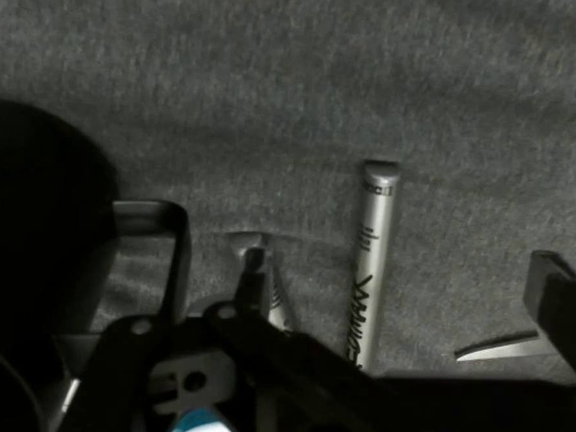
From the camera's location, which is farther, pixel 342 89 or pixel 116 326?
pixel 342 89

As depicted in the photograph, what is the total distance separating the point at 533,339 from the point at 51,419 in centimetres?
20.5

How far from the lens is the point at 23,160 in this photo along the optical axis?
153 mm

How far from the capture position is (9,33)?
0.165 metres

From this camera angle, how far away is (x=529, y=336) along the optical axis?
228mm

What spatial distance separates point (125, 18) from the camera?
16.1cm

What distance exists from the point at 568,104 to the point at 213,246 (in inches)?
5.90

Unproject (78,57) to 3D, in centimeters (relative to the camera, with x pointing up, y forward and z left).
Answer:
(5.4, 16.8, 7.2)

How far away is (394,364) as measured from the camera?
242 millimetres

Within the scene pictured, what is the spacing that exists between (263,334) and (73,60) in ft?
0.402

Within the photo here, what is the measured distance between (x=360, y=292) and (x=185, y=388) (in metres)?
0.106

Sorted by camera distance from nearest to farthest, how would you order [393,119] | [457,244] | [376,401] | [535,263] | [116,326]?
[376,401], [116,326], [535,263], [393,119], [457,244]

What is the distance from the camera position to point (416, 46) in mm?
161

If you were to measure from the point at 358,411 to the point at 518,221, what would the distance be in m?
0.149

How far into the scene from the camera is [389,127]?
0.176m

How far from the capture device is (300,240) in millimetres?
205

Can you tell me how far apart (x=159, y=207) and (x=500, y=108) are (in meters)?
0.126

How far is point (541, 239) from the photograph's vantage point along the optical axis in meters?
0.198

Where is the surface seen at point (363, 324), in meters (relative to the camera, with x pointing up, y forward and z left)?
(-0.049, 0.212, -0.034)

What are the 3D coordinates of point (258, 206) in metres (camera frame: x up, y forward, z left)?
(0.004, 0.196, 0.012)

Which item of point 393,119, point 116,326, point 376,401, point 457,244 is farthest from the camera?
point 457,244

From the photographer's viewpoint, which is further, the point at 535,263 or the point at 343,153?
the point at 343,153
